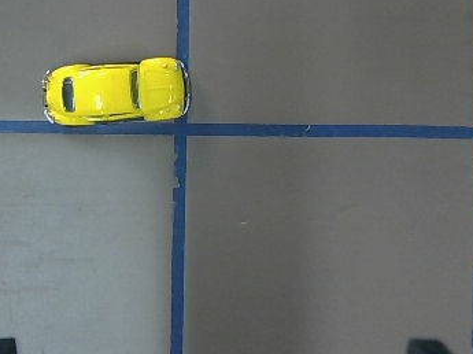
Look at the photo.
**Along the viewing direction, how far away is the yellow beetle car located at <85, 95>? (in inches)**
About 18.3 inches

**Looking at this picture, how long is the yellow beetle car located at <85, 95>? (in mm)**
About 111 millimetres

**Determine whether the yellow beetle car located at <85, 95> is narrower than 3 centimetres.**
No

